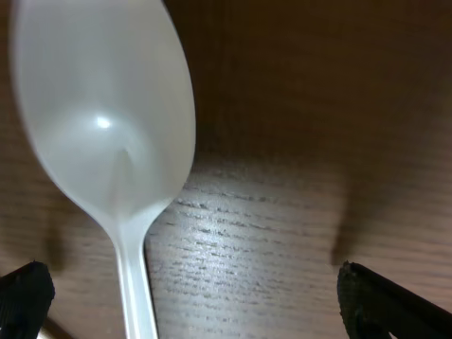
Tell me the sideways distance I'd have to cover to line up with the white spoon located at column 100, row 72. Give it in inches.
About 0.8 in to the left.
